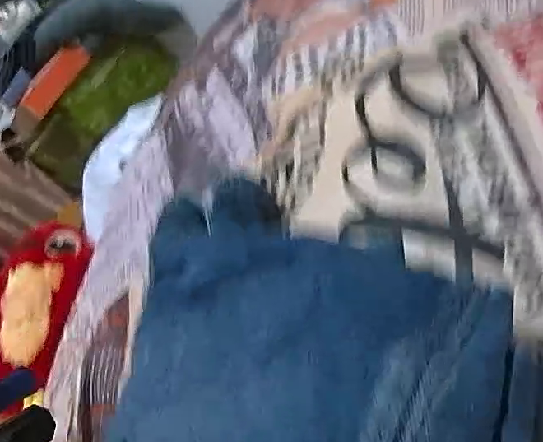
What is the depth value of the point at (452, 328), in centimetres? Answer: 14.6
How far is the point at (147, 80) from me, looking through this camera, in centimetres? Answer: 171.6
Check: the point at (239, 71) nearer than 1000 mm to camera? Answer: Yep
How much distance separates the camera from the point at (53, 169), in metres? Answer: 1.760
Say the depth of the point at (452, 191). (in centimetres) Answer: 24.0
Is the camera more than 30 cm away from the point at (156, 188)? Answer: Yep
